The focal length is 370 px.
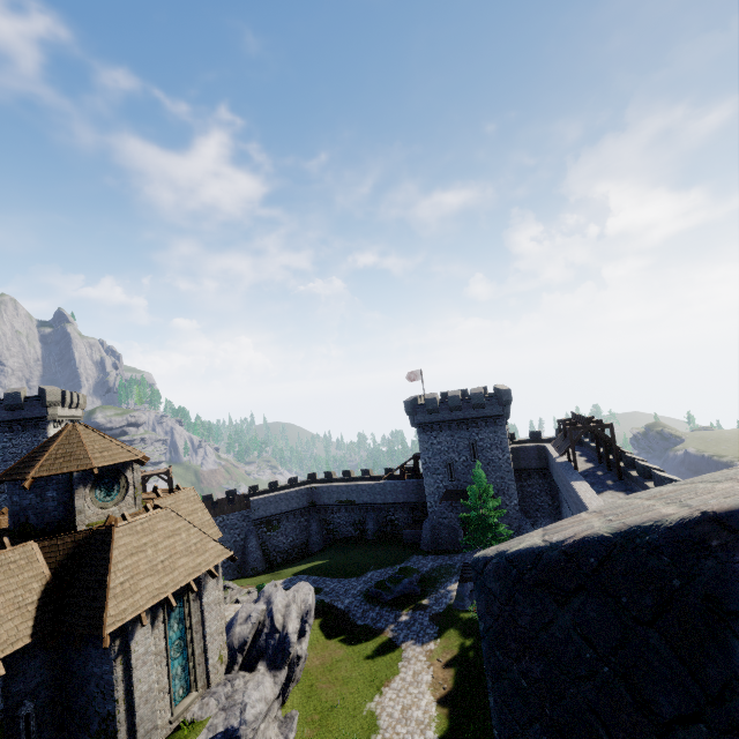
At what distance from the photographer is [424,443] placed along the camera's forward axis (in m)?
43.0

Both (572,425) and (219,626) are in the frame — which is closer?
(219,626)

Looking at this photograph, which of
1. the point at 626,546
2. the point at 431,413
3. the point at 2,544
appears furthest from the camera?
the point at 431,413

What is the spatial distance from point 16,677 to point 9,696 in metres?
0.58

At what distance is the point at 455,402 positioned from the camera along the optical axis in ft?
134

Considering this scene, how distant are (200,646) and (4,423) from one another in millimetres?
33662

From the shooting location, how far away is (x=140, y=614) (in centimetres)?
1544

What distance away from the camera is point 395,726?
64.8 ft

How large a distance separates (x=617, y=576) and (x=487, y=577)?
677 mm

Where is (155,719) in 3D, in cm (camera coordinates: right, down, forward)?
(-900, 1472, 1552)

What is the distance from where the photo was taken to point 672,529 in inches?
40.8

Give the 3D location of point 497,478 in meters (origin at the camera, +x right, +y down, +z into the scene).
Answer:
(13.89, 11.88, 40.22)

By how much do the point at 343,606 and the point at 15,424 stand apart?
36504 millimetres

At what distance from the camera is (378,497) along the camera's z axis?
4794 centimetres

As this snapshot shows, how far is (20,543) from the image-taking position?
1648 cm

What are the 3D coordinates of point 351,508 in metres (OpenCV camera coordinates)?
(-2.39, 18.56, 49.28)

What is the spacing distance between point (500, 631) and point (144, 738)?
2153cm

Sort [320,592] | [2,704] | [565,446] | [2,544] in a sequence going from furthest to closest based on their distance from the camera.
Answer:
1. [320,592]
2. [565,446]
3. [2,544]
4. [2,704]

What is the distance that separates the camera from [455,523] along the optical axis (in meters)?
41.6

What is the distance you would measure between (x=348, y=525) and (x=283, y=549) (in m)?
9.06

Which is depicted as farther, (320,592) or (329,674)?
(320,592)

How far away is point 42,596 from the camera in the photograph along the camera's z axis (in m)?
15.3

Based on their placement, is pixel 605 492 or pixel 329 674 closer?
pixel 329 674
